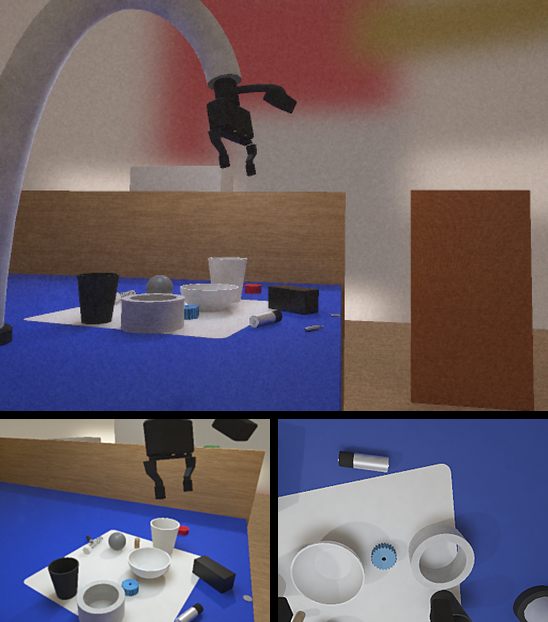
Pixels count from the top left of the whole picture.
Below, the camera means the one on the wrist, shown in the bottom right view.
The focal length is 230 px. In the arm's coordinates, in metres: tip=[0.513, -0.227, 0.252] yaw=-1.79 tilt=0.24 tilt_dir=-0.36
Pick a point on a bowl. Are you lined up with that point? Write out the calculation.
Bowl: at (328, 573)
Going straight down, the gripper lands at: (376, 497)
Error right in the picture ≈ -0.091 m
Error up in the picture ≈ -0.138 m
Picture right, in the arm's axes = (cos(yaw), sin(yaw)) = (cos(-1.79), sin(-1.79)) = (-0.217, -0.976)
Picture up, in the arm's axes = (-sin(yaw), cos(yaw)) = (0.976, -0.217)
Move = error right × picture right + error up × picture up = -0.091 × (-0.217, -0.976) + (-0.138) × (0.976, -0.217) = (-0.115, 0.119) m
New position = tip + move = (0.513, -0.227) + (-0.115, 0.119) = (0.398, -0.108) m
Distance to move = √((-0.115)² + 0.119²) = 0.165 m
Lined up (within 0.02 m)? 0.165 ≥ 0.02, so no
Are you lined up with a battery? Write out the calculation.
Battery: at (363, 461)
Going straight down, the gripper lands at: (376, 497)
Error right in the picture ≈ -0.016 m
Error up in the picture ≈ 0.054 m
Picture right, in the arm's axes = (cos(yaw), sin(yaw)) = (cos(-1.79), sin(-1.79)) = (-0.217, -0.976)
Picture up, in the arm's axes = (-sin(yaw), cos(yaw)) = (0.976, -0.217)
Move = error right × picture right + error up × picture up = -0.016 × (-0.217, -0.976) + 0.054 × (0.976, -0.217) = (0.056, 0.004) m
New position = tip + move = (0.513, -0.227) + (0.056, 0.004) = (0.569, -0.223) m
Distance to move = √(0.056² + 0.004²) = 0.056 m
Lined up (within 0.02 m)? 0.056 ≥ 0.02, so no
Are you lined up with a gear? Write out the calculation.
Gear: at (384, 556)
Going straight down, the gripper lands at: (376, 497)
Error right in the picture ≈ 0.011 m
Error up in the picture ≈ -0.095 m
Picture right, in the arm's axes = (cos(yaw), sin(yaw)) = (cos(-1.79), sin(-1.79)) = (-0.217, -0.976)
Picture up, in the arm's axes = (-sin(yaw), cos(yaw)) = (0.976, -0.217)
Move = error right × picture right + error up × picture up = 0.011 × (-0.217, -0.976) + (-0.095) × (0.976, -0.217) = (-0.095, 0.010) m
New position = tip + move = (0.513, -0.227) + (-0.095, 0.010) = (0.418, -0.217) m
Distance to move = √((-0.095)² + 0.010²) = 0.096 m
Lined up (within 0.02 m)? 0.096 ≥ 0.02, so no
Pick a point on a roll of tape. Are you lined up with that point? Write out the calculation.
Roll of tape: at (447, 571)
Going straight down, the gripper lands at: (376, 497)
Error right in the picture ≈ 0.124 m
Error up in the picture ≈ -0.127 m
Picture right, in the arm's axes = (cos(yaw), sin(yaw)) = (cos(-1.79), sin(-1.79)) = (-0.217, -0.976)
Picture up, in the arm's axes = (-sin(yaw), cos(yaw)) = (0.976, -0.217)
Move = error right × picture right + error up × picture up = 0.124 × (-0.217, -0.976) + (-0.127) × (0.976, -0.217) = (-0.151, -0.093) m
New position = tip + move = (0.513, -0.227) + (-0.151, -0.093) = (0.362, -0.320) m
Distance to move = √((-0.151)² + (-0.093)²) = 0.177 m
Lined up (within 0.02 m)? 0.177 ≥ 0.02, so no
